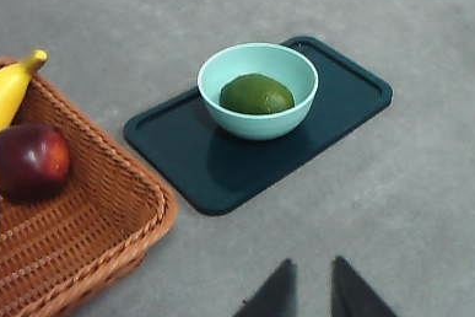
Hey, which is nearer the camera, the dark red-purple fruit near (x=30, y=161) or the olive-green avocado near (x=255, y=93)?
The dark red-purple fruit.
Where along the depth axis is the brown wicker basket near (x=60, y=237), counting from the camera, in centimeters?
47.3 cm.
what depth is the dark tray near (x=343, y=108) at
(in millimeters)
619 mm.
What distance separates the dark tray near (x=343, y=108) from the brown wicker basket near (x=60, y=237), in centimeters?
30.9 cm.
